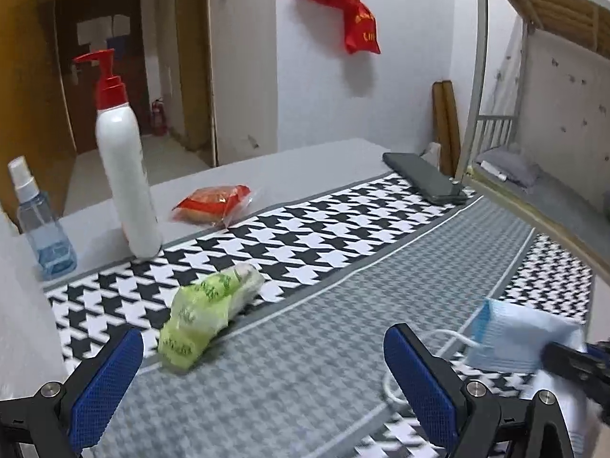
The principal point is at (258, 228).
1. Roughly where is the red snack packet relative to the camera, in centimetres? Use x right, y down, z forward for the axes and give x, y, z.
(-5.3, -3.9, 31.3)
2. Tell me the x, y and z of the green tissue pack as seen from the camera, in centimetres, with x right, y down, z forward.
(-3.3, 4.6, 17.4)
